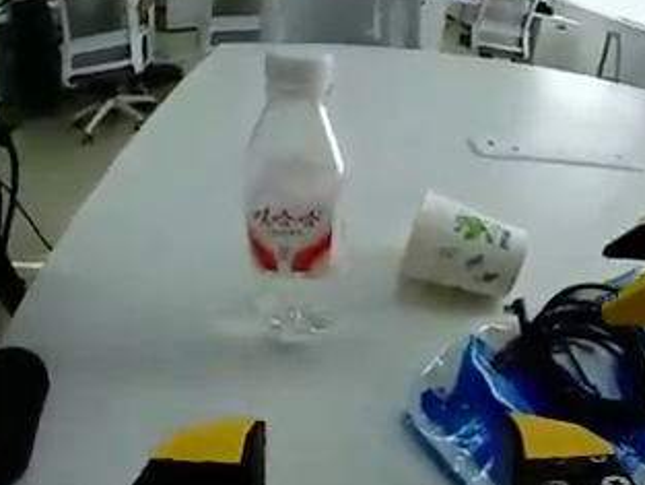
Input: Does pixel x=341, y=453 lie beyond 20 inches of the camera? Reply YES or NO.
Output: NO
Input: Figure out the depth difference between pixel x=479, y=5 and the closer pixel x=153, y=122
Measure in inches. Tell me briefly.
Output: Behind pixel x=153, y=122, at a greater camera distance, sits pixel x=479, y=5, by 87 inches.
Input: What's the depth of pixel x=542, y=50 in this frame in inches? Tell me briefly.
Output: Pixel x=542, y=50 is at a depth of 114 inches.
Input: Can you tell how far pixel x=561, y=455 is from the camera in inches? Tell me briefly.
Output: Pixel x=561, y=455 appears at a camera distance of 3 inches.
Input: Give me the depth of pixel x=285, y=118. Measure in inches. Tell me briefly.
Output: Pixel x=285, y=118 is at a depth of 8 inches.
